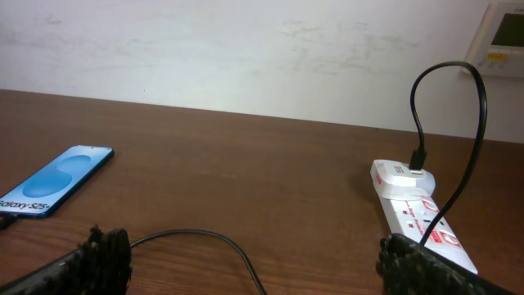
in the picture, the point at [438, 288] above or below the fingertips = below
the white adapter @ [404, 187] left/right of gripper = right
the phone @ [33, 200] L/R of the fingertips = left
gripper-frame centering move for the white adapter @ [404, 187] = 0.184 m to the right, 0.116 m down
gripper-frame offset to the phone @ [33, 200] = 0.286 m to the left, 0.128 m down, 0.200 m forward
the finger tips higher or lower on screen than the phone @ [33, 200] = lower
